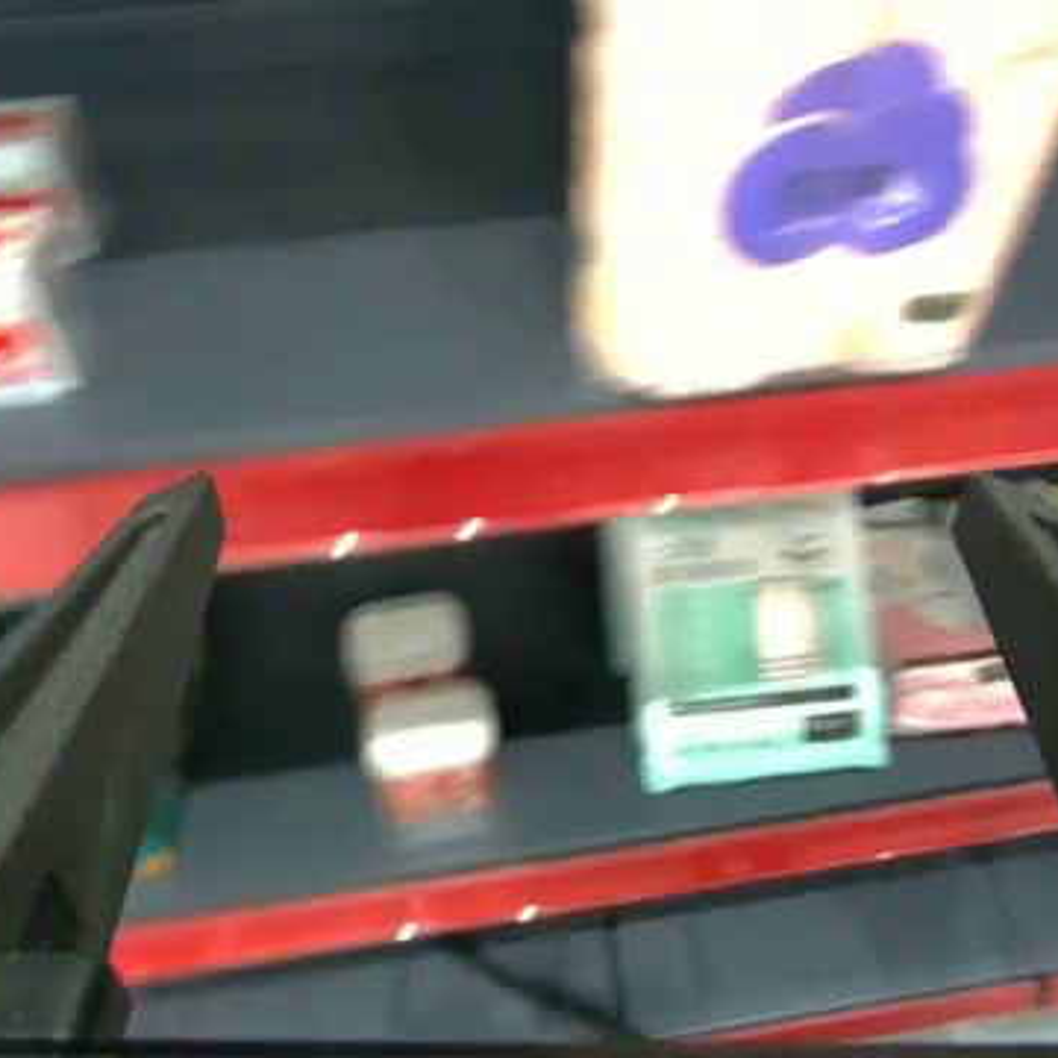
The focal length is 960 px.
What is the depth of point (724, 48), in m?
0.26
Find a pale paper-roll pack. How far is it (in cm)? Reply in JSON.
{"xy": [821, 136], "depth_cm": 28.1}
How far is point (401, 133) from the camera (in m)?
0.47
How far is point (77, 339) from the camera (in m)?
0.37
